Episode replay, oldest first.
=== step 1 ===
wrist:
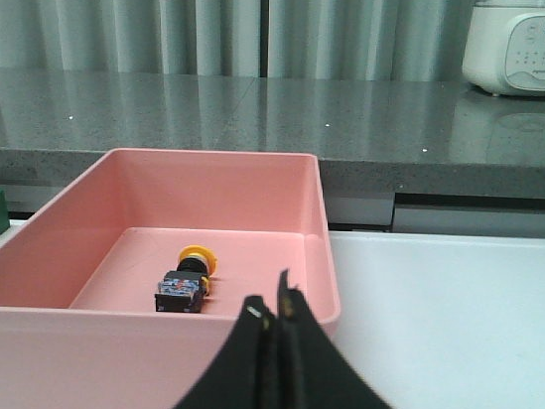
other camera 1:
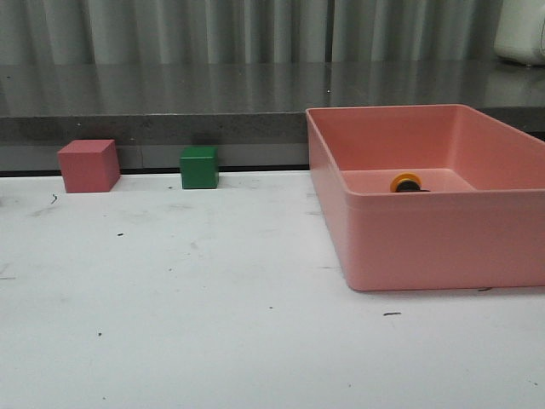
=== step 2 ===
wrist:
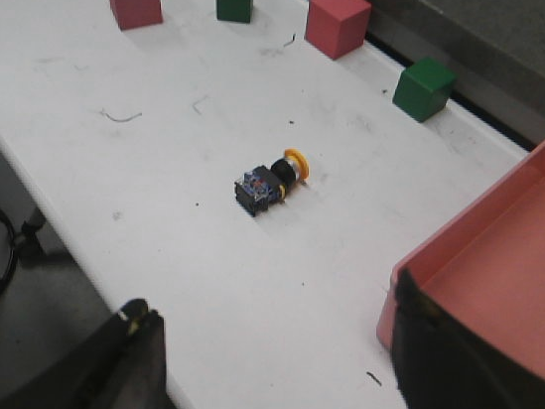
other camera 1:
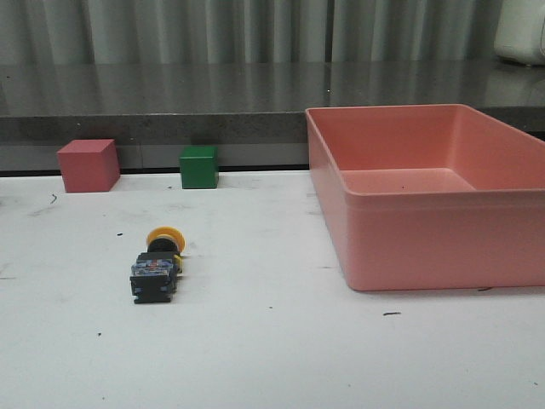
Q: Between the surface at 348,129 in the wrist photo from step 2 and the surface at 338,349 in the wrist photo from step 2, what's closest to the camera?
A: The surface at 338,349 in the wrist photo from step 2.
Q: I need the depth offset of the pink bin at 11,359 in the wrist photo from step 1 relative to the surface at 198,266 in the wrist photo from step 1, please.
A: -16.4 cm.
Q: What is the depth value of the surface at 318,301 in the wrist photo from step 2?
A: 45.3 cm.
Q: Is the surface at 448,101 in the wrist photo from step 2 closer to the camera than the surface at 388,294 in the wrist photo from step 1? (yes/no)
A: No.
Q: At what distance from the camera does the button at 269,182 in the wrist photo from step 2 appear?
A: 49.7 cm.
